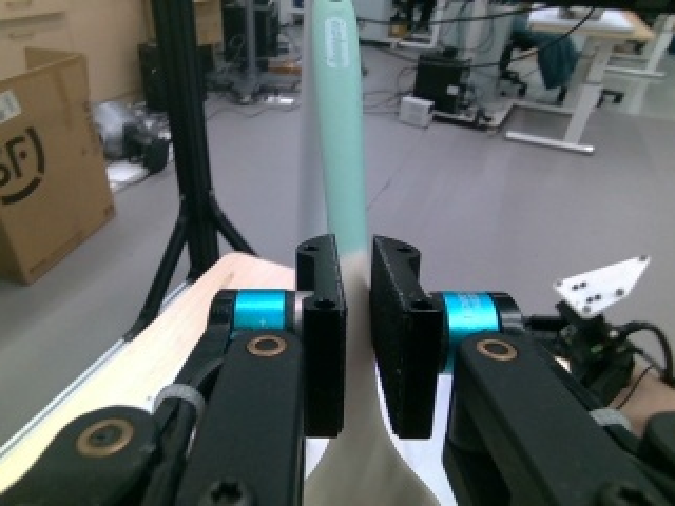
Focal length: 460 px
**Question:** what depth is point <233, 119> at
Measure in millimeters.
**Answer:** 3092

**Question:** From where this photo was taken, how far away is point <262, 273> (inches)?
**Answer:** 28.3

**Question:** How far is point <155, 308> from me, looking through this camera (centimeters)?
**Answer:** 143.4

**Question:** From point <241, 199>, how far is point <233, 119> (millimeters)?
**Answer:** 1147

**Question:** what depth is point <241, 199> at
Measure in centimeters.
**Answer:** 218.5

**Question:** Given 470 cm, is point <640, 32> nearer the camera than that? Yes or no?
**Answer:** Yes.

